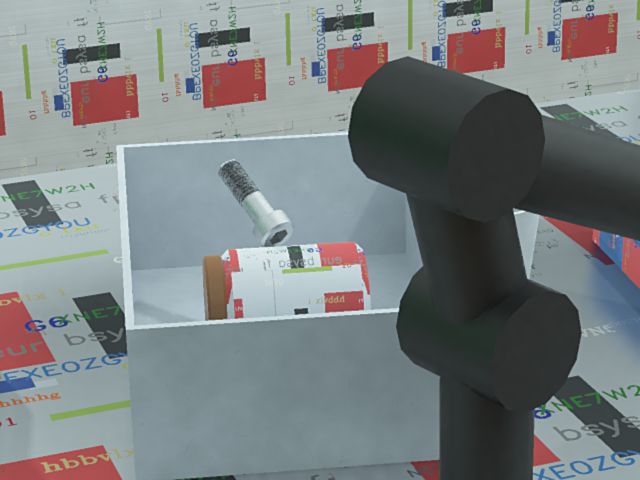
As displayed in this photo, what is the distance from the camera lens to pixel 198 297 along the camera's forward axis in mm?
1634

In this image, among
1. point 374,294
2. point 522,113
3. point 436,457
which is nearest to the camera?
point 522,113

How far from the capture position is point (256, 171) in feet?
5.47

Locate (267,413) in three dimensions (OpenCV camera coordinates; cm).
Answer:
(-3.7, 12.3, 133.9)

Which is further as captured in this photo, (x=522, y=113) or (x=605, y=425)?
(x=605, y=425)

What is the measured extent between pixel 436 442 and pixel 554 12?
3.447ft

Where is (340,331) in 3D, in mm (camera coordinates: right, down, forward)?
(14, 64, 1321)

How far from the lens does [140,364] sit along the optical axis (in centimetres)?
131.3

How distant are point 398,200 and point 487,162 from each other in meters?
0.62

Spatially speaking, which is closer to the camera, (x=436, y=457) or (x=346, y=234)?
(x=436, y=457)

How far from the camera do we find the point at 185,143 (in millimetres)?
1651

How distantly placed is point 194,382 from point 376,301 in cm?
32.9

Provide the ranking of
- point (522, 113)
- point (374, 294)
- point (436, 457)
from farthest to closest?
point (374, 294) → point (436, 457) → point (522, 113)

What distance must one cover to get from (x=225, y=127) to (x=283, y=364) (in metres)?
0.91

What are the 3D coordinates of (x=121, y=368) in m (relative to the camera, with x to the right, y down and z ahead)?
(-0.159, 0.103, 1.516)

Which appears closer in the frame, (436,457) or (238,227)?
(436,457)

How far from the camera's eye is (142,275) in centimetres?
168.0

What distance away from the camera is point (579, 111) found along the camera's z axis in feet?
6.83

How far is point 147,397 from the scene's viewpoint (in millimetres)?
1323

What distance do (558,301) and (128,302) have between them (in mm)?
341

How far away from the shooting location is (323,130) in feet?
7.38

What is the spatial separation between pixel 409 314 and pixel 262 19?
3.425 feet

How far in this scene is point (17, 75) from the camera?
2092 mm
